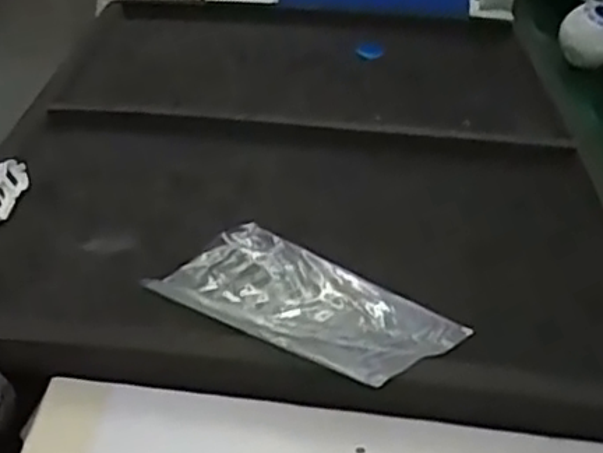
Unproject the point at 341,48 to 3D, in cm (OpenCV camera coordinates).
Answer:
(3.7, -17.1, 82.0)

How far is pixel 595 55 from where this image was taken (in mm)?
863

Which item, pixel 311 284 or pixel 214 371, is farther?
pixel 311 284

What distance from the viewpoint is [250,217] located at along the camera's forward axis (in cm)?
54.5

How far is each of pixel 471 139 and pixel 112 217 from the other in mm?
272

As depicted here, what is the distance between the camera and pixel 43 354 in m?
0.42

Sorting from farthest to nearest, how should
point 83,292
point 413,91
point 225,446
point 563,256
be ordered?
1. point 413,91
2. point 563,256
3. point 83,292
4. point 225,446

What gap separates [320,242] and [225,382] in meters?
0.14

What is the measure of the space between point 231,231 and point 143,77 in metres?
0.31

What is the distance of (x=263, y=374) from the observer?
0.42 metres

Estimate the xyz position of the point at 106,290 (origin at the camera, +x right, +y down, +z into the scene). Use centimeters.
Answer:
(-10.8, 3.5, 46.1)

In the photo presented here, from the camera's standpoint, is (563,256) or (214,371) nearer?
(214,371)

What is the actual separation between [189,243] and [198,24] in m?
0.43

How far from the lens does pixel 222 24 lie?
0.88 m

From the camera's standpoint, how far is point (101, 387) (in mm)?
421

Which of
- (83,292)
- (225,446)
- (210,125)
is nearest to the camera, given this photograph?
(225,446)

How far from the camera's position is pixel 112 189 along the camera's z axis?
568 millimetres

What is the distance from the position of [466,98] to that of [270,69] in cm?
18.3

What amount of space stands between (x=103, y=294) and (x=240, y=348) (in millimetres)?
90

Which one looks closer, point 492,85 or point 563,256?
point 563,256

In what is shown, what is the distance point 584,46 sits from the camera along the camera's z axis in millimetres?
864

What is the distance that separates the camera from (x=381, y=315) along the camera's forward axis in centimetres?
47.6

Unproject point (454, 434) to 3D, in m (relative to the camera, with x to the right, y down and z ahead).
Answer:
(0.072, 0.099, 0.420)
